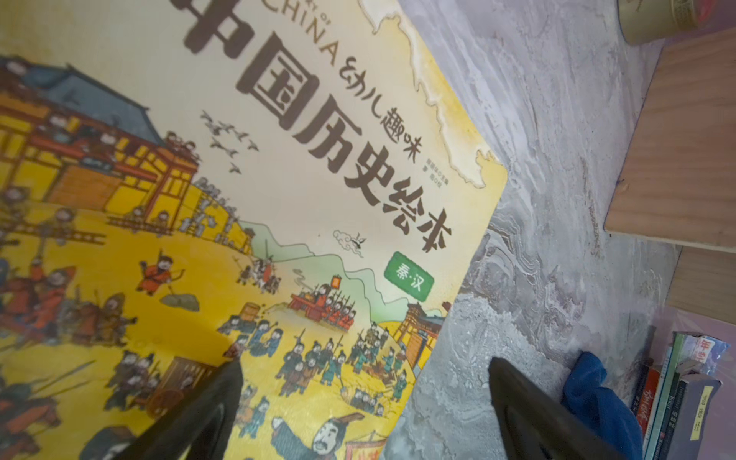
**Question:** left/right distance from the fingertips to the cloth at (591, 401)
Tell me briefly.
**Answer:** Around 0.24 metres right.

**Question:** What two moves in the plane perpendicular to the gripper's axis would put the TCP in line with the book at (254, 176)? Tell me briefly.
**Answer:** Move the gripper 0.04 metres left and 0.06 metres up.

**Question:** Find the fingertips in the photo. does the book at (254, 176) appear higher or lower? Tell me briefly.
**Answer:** In the photo, the book at (254, 176) appears higher than the fingertips.

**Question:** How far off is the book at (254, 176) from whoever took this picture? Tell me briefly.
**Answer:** I'd estimate 0.09 metres.

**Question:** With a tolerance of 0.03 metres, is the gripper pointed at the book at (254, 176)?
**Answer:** no

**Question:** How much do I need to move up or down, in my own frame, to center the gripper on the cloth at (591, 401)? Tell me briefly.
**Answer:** It's 0.19 metres down.

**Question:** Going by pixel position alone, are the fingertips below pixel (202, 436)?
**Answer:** No.

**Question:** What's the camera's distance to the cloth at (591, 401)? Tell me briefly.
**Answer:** Close to 0.27 metres.

